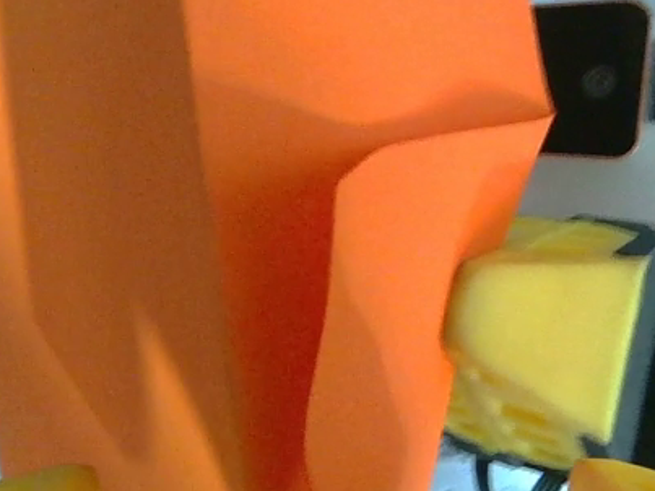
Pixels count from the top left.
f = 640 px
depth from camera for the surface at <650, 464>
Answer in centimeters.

15.4

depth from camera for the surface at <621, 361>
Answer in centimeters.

11.3

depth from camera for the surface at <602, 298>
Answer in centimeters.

11.2

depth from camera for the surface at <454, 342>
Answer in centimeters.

10.9

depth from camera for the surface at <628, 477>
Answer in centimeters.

8.1

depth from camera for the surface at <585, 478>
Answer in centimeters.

8.6

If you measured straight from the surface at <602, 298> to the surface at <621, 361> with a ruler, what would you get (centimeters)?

1.2

